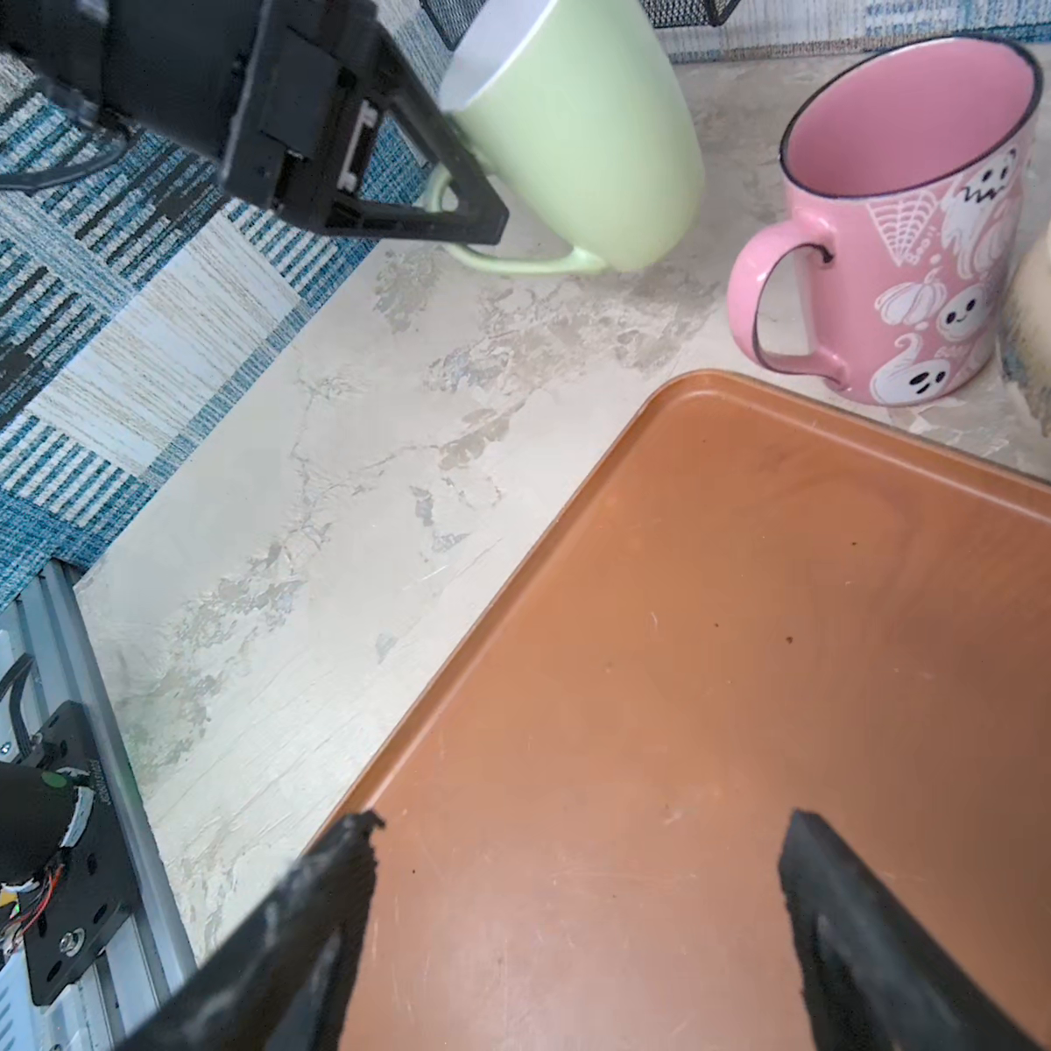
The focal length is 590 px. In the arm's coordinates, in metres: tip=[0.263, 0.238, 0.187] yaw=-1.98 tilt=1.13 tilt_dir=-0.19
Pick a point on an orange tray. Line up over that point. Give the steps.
Orange tray: at (813, 615)
Going straight down, the gripper lands at: (756, 914)
Error right in the picture ≈ 0.043 m
Error up in the picture ≈ 0.104 m
Picture right, in the arm's axes = (cos(yaw), sin(yaw)) = (cos(-1.98), sin(-1.98)) = (-0.398, -0.917)
Picture up, in the arm's axes = (-sin(yaw), cos(yaw)) = (0.917, -0.398)
Move = error right × picture right + error up × picture up = 0.043 × (-0.398, -0.917) + 0.104 × (0.917, -0.398) = (0.078, -0.081) m
New position = tip + move = (0.263, 0.238) + (0.078, -0.081) = (0.341, 0.157) m
Distance to move = √(0.078² + (-0.081)²) = 0.112 m
Already lined up (within 0.02 m)? 0.112 ≥ 0.02, so no
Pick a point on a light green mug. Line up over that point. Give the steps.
Light green mug: at (562, 93)
Going straight down, the gripper lands at: (756, 914)
Error right in the picture ≈ 0.000 m
Error up in the picture ≈ 0.233 m
Picture right, in the arm's axes = (cos(yaw), sin(yaw)) = (cos(-1.98), sin(-1.98)) = (-0.398, -0.917)
Picture up, in the arm's axes = (-sin(yaw), cos(yaw)) = (0.917, -0.398)
Move = error right × picture right + error up × picture up = 0.000 × (-0.398, -0.917) + 0.233 × (0.917, -0.398) = (0.214, -0.093) m
New position = tip + move = (0.263, 0.238) + (0.214, -0.093) = (0.477, 0.145) m
Distance to move = √(0.214² + (-0.093)²) = 0.233 m
Already lined up (within 0.02 m)? 0.233 ≥ 0.02, so no
